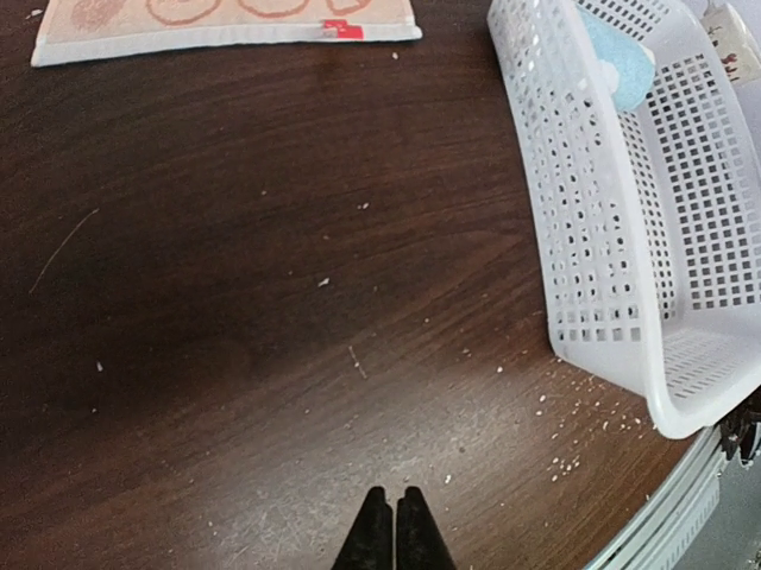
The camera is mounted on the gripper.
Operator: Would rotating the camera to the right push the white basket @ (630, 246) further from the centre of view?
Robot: no
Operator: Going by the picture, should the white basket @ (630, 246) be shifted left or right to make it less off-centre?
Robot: left
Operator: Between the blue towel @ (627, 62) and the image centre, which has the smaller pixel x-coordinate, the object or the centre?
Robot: the centre
